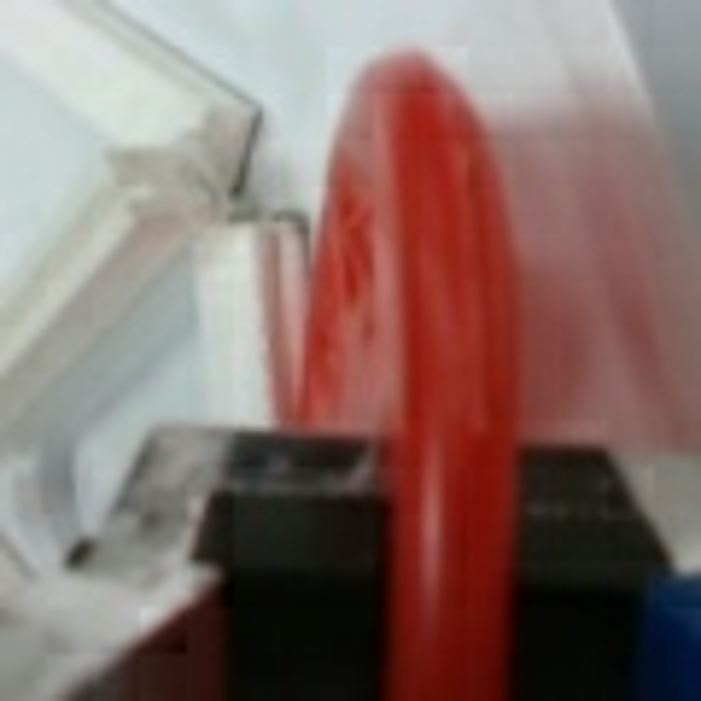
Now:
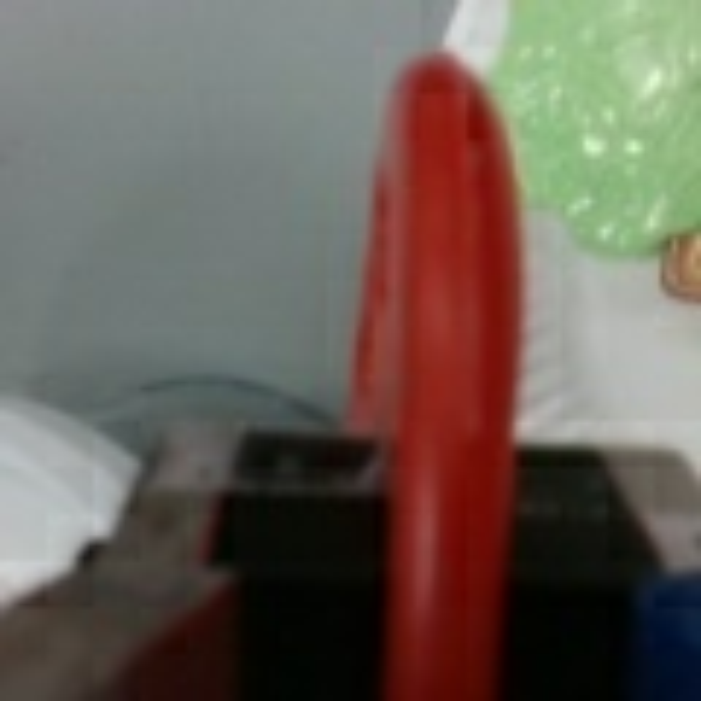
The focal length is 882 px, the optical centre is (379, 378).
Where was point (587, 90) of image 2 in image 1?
out of view
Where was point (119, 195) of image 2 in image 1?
out of view
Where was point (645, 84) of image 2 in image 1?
out of view
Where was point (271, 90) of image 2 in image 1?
out of view
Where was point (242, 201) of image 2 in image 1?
out of view
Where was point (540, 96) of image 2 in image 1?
out of view
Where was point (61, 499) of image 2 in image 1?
out of view
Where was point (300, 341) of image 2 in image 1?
out of view
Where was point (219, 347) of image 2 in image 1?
out of view
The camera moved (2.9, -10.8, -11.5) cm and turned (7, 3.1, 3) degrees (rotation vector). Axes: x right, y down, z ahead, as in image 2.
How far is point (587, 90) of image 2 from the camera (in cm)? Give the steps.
In image 1: out of view, so can't triangulate
Depth by eye ≈ 20.7 cm
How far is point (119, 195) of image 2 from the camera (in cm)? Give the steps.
In image 1: out of view, so can't triangulate
Depth by eye ≈ 32.2 cm
